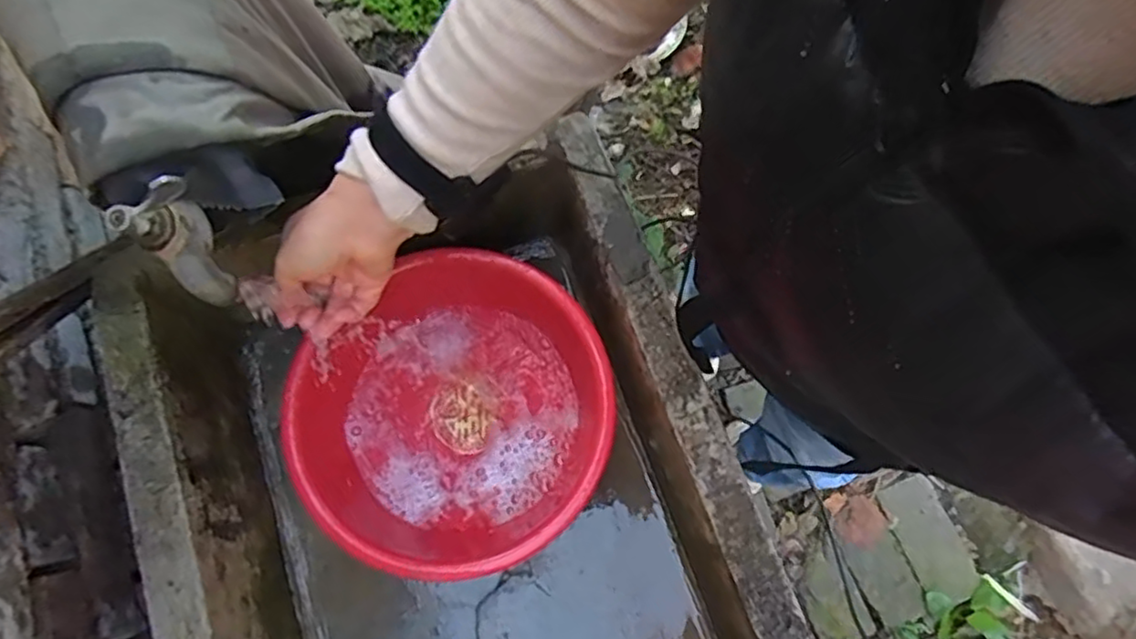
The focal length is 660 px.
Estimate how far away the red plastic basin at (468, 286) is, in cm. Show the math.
Edges: (281, 414), (616, 414)
Physical span ≈ 38.5 cm
Span in the image = 616 − 281 = 335 px
Distance from the camera = focal length × physical span / span in the image = 660 × 38.5 / 335 = 75.9 cm
